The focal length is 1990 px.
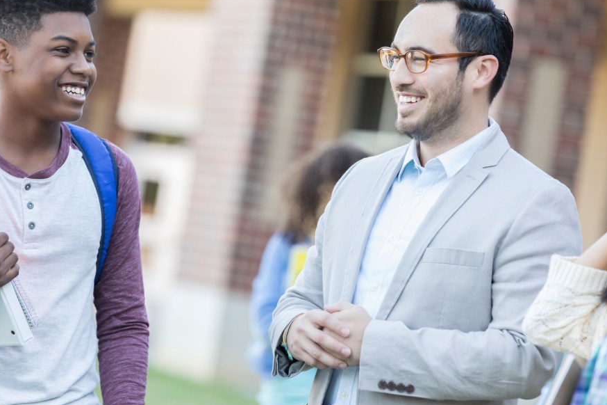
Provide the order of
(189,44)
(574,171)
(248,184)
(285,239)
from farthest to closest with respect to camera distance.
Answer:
1. (189,44)
2. (248,184)
3. (574,171)
4. (285,239)

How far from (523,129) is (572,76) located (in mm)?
665

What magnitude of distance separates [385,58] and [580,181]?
11.3m

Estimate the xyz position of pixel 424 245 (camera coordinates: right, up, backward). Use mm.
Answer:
(343, -121, -5652)

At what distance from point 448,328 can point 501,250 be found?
0.87ft

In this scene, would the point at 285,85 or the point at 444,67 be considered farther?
the point at 285,85

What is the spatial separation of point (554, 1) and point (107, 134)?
51.7ft

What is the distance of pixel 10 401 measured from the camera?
5.45m

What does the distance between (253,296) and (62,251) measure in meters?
4.04

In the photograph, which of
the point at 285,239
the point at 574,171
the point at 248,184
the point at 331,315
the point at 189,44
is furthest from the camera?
the point at 189,44

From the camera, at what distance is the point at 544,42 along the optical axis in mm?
14041

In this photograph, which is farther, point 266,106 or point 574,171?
point 266,106

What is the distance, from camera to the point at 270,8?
18201 mm

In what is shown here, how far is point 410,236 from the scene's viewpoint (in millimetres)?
5855

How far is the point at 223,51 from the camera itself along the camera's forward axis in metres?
18.9

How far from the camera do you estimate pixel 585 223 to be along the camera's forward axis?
17.1 m

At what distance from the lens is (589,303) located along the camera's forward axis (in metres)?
5.10

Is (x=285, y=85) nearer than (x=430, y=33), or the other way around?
(x=430, y=33)

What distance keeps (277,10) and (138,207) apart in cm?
1216

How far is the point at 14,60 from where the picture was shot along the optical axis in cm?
581

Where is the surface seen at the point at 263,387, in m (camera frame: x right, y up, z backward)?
(-0.18, -0.83, -8.99)

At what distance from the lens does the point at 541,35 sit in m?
14.0

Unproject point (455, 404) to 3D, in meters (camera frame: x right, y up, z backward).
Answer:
(0.42, -0.56, -5.58)
